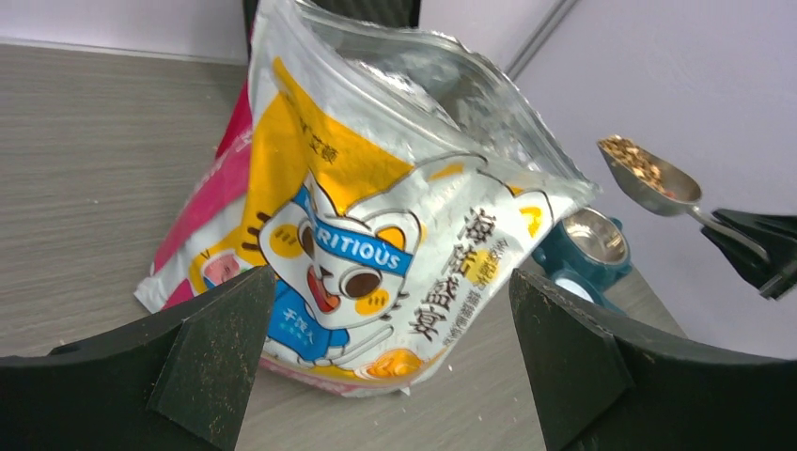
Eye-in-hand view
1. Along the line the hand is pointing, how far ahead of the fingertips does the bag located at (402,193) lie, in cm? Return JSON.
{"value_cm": 7.3}
